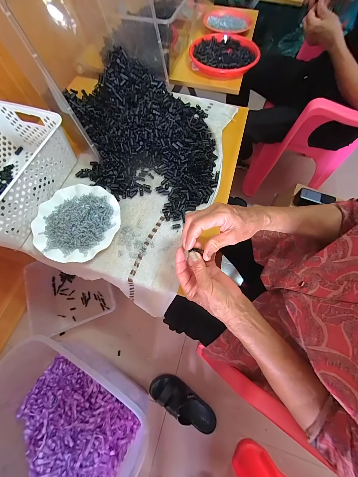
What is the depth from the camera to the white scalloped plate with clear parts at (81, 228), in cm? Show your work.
Edge pixels: (30, 223), (121, 223)
Actual span across the view ~ 19.3 cm
Apparent span = 121 - 30 = 91 px
Focal length ~ 190 px
Depth = focal length * actual span / apparent span = 190 * 19.3 / 91 = 40.3 cm
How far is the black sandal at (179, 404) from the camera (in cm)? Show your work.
Edge pixels: (154, 378), (214, 431)
Actual span across the view ~ 29.1 cm
Apparent span = sqrt((214 - 154)**2 + (431 - 378)**2) = 80 px
Depth = focal length * actual span / apparent span = 190 * 29.1 / 80 = 69.1 cm
